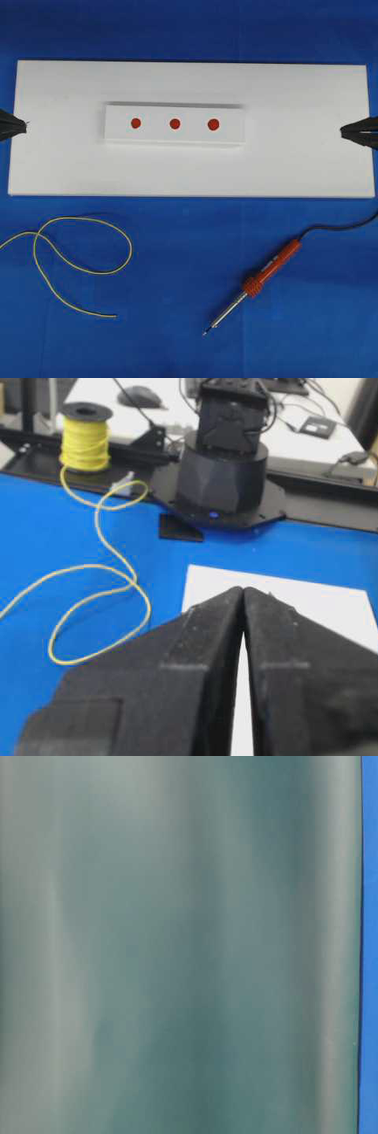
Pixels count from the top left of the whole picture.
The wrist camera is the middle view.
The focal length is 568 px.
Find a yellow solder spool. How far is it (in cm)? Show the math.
Location: (87, 436)
Opposite edges: (83, 472), (87, 402)
Apparent size = √((87 − 83)² + (472 − 402)²) = 70 px
Physical size ≈ 9.9 cm
Distance = focal length × physical size / apparent size = 568 × 9.9 / 70 = 80.3 cm
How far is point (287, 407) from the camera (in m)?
1.348
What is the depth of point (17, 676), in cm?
48.0
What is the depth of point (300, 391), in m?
1.485
